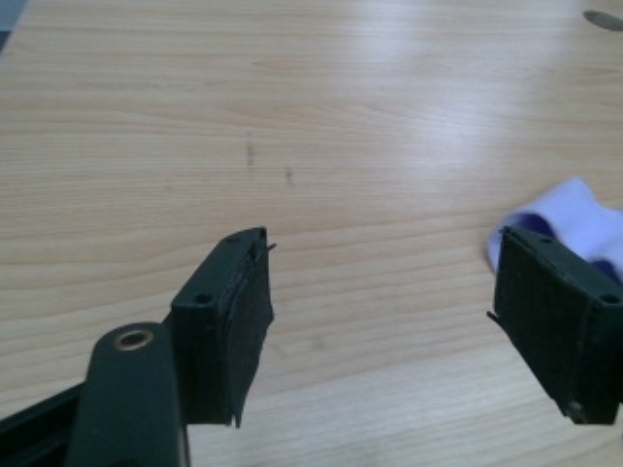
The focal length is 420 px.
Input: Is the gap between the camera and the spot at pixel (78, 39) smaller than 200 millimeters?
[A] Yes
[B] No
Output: [B]
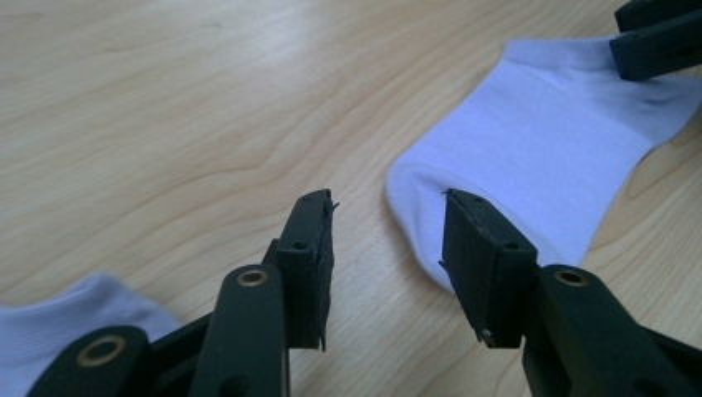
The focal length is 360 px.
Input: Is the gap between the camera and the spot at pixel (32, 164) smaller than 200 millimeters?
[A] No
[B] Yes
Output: [B]
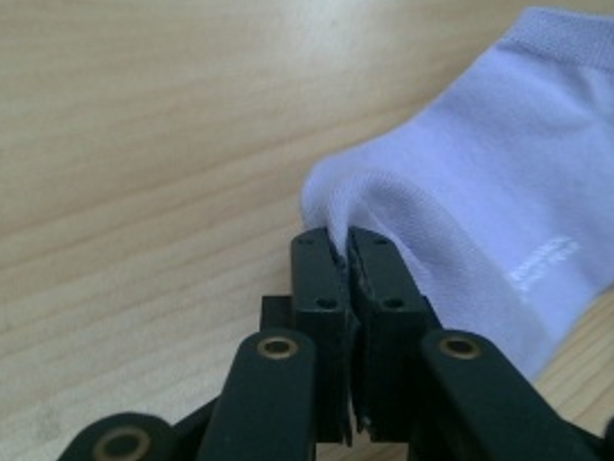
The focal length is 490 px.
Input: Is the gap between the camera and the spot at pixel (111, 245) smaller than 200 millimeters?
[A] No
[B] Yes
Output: [B]
